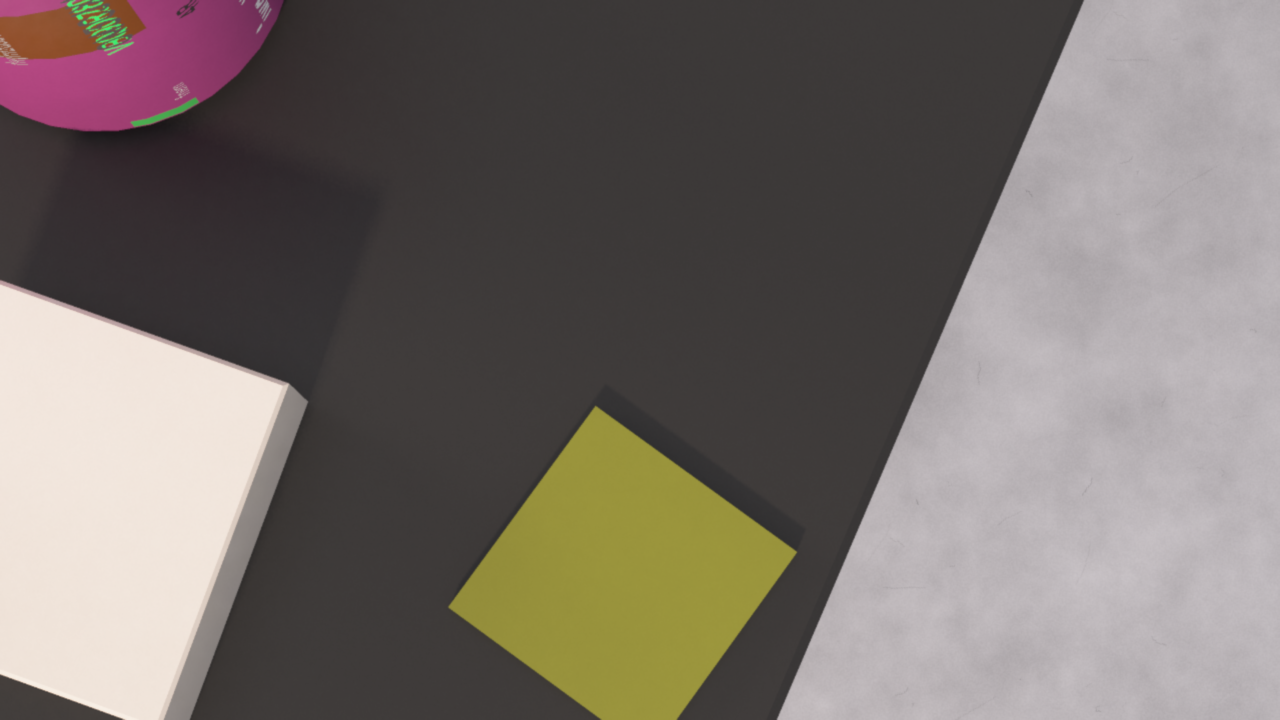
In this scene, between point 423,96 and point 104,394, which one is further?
point 423,96

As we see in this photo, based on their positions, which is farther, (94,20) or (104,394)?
(104,394)

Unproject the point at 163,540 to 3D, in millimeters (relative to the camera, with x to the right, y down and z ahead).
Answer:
(-85, 32, 543)

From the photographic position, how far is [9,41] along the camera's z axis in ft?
1.646

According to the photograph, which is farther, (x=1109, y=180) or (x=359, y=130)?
(x=1109, y=180)

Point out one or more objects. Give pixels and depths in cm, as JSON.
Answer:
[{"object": "tile", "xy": [622, 577], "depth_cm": 57.4}]

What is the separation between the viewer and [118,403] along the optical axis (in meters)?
0.546

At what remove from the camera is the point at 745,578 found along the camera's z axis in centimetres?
57.4

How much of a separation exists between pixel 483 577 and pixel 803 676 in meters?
0.916

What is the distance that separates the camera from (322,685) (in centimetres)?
57.5

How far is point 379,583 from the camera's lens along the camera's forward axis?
1.894ft

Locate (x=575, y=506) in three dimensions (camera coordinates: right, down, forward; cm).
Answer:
(-1.2, 2.8, 57.5)

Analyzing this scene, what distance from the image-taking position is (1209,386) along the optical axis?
1.493 metres

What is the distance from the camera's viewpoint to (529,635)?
57.2 centimetres

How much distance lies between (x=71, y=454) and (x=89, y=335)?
2.2 centimetres

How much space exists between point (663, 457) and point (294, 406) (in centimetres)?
7.0

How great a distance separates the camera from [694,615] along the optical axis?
57.3cm

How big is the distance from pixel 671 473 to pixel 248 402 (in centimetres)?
8.3
